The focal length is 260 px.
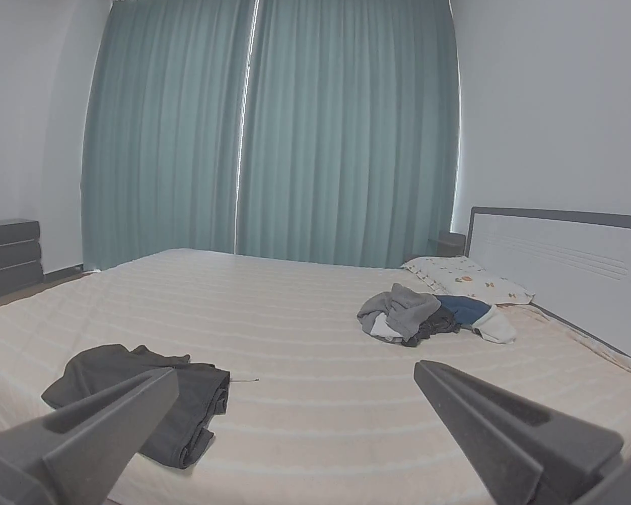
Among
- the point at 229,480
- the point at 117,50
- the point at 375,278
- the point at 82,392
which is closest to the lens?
the point at 229,480

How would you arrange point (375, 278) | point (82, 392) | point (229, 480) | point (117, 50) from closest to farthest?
point (229, 480) < point (82, 392) < point (375, 278) < point (117, 50)

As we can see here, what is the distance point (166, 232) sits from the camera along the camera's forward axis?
197.9 centimetres

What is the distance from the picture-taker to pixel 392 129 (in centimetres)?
181.7

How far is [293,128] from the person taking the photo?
1822 mm

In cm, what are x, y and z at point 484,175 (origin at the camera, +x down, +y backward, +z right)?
(-49.1, -153.3, 112.1)

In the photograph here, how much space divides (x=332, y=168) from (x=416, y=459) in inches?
71.10

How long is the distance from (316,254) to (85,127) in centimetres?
251.4

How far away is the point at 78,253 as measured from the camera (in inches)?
76.06

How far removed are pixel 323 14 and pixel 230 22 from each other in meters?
0.773

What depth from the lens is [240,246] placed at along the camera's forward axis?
1989 millimetres

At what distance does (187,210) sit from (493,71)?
8.017ft

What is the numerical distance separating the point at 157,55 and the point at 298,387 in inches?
105.81

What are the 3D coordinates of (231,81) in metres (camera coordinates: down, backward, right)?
(-1.341, -1.741, -0.639)

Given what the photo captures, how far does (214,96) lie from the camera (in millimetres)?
1765

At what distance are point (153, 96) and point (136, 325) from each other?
211.2cm

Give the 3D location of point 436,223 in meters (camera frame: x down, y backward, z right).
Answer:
(-0.223, -1.978, 0.962)

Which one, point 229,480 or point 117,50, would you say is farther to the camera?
point 117,50

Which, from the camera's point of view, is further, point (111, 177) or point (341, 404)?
point (111, 177)

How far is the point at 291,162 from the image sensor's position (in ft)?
6.140

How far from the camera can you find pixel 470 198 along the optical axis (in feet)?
5.586

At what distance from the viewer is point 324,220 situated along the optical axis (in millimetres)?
1953

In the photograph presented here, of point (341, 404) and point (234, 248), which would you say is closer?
point (341, 404)
